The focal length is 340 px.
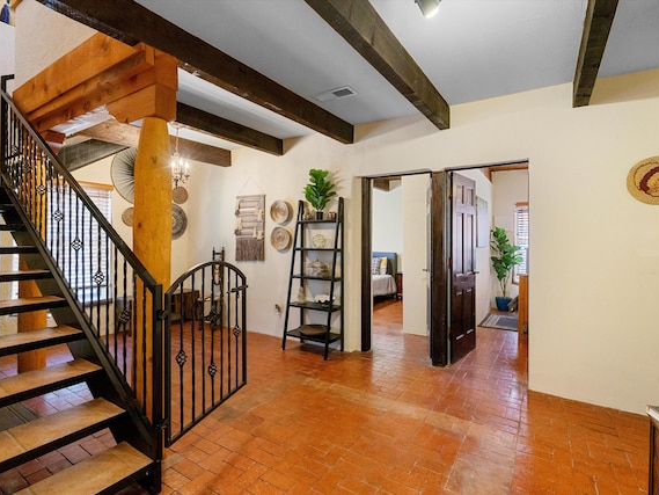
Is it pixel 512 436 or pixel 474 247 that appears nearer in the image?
pixel 512 436

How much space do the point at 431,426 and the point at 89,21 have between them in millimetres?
3288

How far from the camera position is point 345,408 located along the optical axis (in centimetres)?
276

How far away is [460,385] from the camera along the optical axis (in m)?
3.20

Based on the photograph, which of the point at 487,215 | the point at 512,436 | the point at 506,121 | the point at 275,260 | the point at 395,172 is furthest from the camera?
the point at 487,215

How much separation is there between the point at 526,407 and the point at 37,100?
494cm

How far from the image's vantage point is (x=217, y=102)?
136 inches

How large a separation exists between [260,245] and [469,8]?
375 centimetres

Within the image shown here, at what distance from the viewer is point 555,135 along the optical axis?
2978 mm

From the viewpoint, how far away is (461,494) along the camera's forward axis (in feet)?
5.98

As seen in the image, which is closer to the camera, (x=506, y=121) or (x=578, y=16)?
(x=578, y=16)

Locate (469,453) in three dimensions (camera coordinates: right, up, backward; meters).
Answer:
(0.89, -1.32, -2.17)

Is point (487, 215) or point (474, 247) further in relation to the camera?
point (487, 215)

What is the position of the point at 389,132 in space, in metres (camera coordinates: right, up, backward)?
(0.68, 1.30, -3.86)

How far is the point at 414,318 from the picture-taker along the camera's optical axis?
4.99 metres

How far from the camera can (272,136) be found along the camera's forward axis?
4.54 meters

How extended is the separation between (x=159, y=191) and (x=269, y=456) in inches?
72.2

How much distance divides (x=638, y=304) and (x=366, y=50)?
283cm

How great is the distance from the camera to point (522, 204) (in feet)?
23.4

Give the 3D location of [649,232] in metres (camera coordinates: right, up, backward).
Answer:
(2.49, 0.12, -2.64)

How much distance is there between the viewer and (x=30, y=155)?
2.84 m

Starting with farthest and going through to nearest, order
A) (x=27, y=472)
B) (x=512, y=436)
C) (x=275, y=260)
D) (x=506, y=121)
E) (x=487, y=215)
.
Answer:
(x=487, y=215) → (x=275, y=260) → (x=506, y=121) → (x=512, y=436) → (x=27, y=472)

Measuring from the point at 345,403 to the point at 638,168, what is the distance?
2.99 meters
